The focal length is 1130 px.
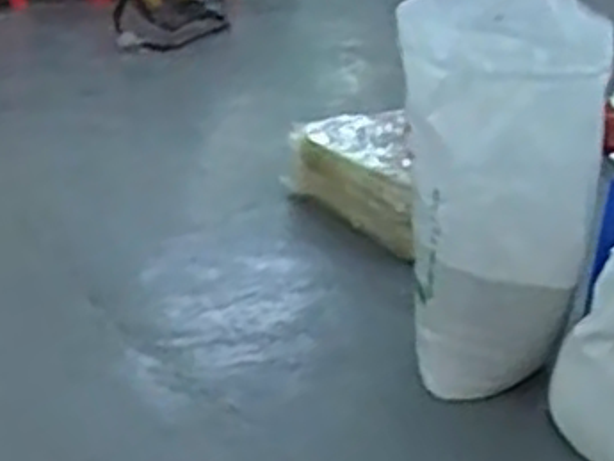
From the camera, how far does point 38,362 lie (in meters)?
2.126

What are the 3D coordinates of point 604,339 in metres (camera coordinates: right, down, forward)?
(0.473, 0.172, 1.760)

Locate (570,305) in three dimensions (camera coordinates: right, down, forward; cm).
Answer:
(46.6, 13.1, 196.4)

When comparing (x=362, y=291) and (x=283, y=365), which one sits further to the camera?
(x=362, y=291)

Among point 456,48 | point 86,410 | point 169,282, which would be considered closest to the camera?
point 456,48

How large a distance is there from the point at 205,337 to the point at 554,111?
0.817 metres

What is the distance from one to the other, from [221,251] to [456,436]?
78.1 cm

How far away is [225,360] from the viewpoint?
2.089 m

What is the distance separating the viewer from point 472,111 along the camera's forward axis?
177.5 centimetres

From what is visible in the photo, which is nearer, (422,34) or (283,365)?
(422,34)

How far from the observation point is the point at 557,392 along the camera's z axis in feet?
6.198

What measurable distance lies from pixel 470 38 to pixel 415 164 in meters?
0.257

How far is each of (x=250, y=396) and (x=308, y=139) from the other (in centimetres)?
90.0

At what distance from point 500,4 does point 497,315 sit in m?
0.512

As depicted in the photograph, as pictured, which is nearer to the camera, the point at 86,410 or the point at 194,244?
the point at 86,410

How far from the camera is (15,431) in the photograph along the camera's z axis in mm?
1906

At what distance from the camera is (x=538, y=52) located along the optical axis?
5.864ft

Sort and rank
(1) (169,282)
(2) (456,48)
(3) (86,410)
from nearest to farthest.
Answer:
(2) (456,48) → (3) (86,410) → (1) (169,282)

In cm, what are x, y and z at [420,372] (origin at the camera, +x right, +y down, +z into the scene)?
(20.7, 25.9, 203.9)

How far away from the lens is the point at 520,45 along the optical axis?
178.0 centimetres

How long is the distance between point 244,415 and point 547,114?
0.691 meters

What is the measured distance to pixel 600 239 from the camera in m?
2.048

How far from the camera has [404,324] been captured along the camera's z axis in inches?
83.98
